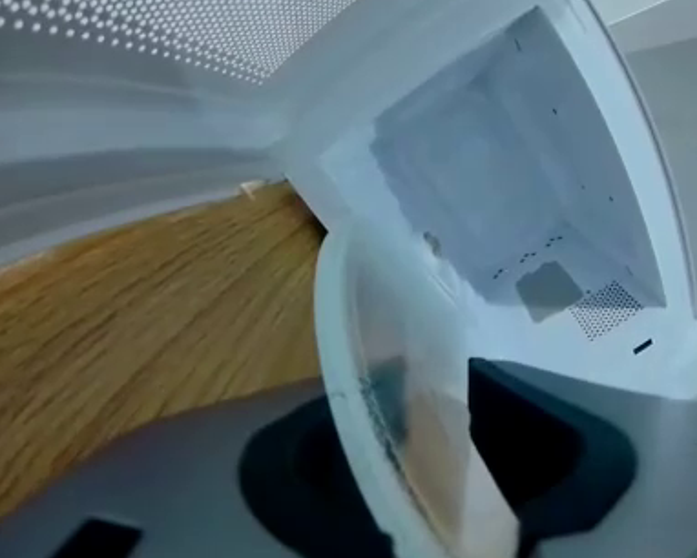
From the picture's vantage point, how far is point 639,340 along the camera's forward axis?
0.166m

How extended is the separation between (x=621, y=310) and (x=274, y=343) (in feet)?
0.968

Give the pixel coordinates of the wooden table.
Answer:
(81, 343)

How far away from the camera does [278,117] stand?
4.75 inches

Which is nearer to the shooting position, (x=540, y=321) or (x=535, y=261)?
(x=540, y=321)

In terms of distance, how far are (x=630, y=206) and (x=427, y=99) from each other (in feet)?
0.917

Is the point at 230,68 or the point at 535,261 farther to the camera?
the point at 535,261

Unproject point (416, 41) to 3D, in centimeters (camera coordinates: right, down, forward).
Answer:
(2.6, -11.4, 9.9)

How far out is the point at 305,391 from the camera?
3.25 inches

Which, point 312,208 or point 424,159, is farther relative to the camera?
point 424,159

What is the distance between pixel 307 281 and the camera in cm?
18.8

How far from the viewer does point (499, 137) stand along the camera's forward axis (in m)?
0.310

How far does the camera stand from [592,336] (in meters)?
0.199

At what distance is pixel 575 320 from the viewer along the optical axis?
8.87 inches

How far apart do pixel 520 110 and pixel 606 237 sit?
0.636 feet

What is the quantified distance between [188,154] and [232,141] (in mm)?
21

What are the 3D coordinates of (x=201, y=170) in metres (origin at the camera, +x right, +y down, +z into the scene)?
(-0.064, -0.043, 0.110)

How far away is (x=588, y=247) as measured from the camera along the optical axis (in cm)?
27.1
